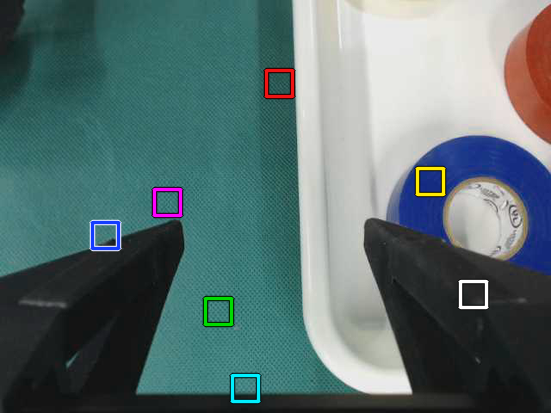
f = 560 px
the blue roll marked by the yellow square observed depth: 232mm
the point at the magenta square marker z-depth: 244mm
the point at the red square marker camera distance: 261mm
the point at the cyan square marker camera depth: 229mm
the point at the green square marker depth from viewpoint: 235mm
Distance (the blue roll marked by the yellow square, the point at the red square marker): 84mm
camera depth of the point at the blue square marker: 238mm
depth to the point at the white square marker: 91mm
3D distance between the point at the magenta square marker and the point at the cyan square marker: 85mm
